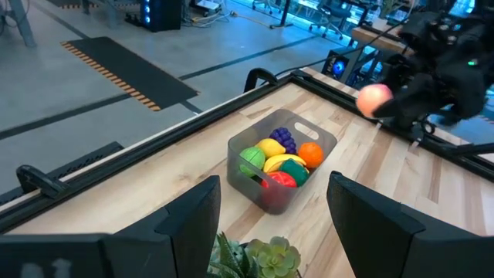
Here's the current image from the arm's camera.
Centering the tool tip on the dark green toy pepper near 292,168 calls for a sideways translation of 6.5 centimeters right.
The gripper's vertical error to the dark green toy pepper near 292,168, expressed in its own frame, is 14.3 centimeters down.
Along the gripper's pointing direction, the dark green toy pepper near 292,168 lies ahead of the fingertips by 30.8 centimeters.
